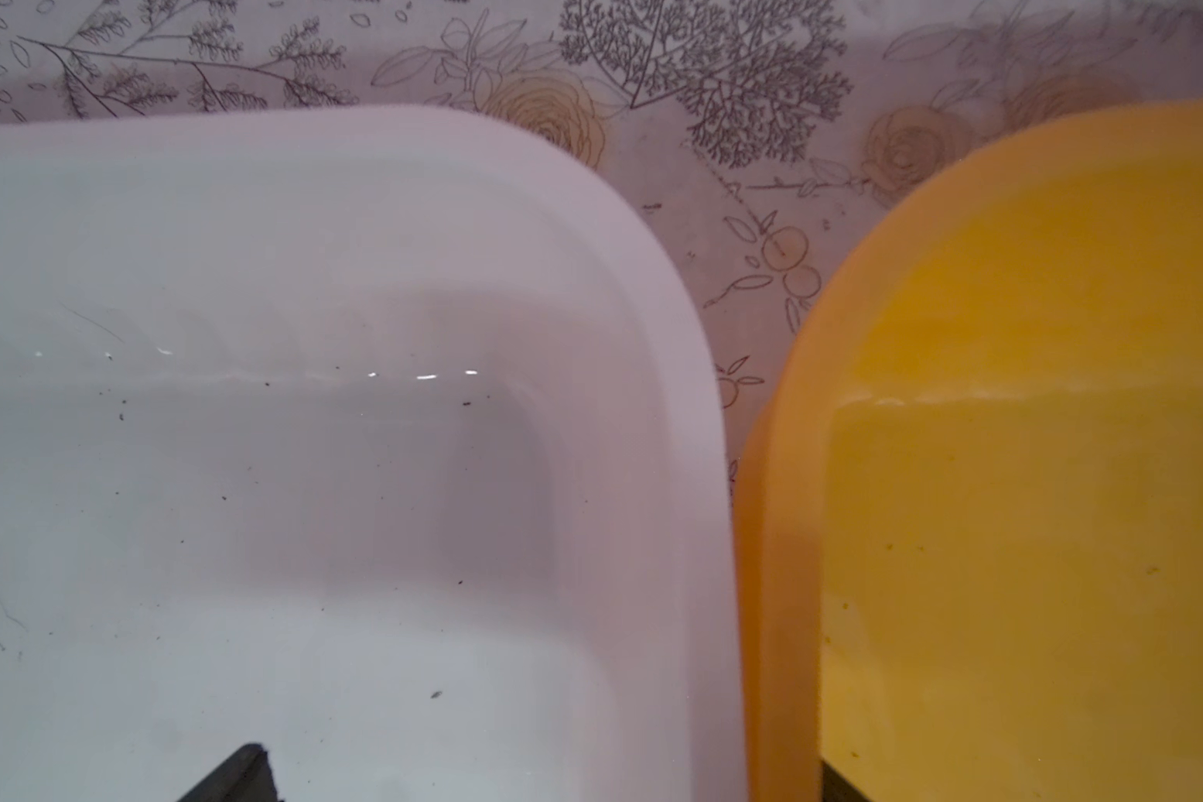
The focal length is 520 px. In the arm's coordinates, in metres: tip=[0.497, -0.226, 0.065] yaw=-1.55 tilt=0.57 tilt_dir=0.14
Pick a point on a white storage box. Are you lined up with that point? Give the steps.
White storage box: at (682, 404)
Going straight down, the gripper lands at: (540, 685)
Gap right in the image ≈ 0.024 m
Gap up in the image ≈ 0.057 m
Image right, in the arm's axes = (cos(yaw), sin(yaw)) = (cos(-1.55), sin(-1.55)) = (0.021, -1.000)
Image up, in the arm's axes = (-sin(yaw), cos(yaw)) = (1.000, 0.021)
Move = gap right × image right + gap up × image up = 0.024 × (0.021, -1.000) + 0.057 × (1.000, 0.021) = (0.058, -0.023) m
Goal = tip + move = (0.497, -0.226) + (0.058, -0.023) = (0.555, -0.249) m
Length of the move = √(0.058² + (-0.023)²) = 0.062 m
Lined up (within 0.02 m)? 0.062 ≥ 0.02, so no
